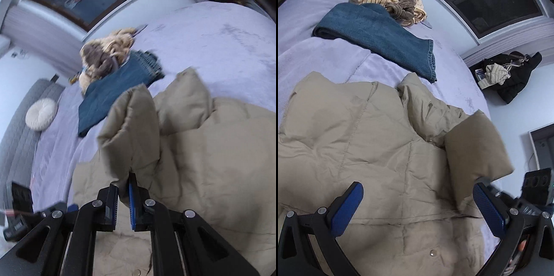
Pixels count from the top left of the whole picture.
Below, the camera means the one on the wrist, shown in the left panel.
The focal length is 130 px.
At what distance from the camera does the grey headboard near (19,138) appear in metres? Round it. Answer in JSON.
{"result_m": 0.91}

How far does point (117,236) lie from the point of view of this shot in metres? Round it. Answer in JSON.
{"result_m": 0.20}

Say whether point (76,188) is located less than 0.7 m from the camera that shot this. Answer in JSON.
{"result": true}

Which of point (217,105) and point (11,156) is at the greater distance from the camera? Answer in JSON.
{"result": "point (11,156)"}

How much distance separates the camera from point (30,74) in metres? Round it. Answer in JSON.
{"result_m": 1.25}

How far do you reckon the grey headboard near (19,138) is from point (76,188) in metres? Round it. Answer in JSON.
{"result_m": 1.17}

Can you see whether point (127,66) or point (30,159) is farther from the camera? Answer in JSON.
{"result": "point (30,159)"}

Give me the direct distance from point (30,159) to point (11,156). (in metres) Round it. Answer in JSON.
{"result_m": 0.22}

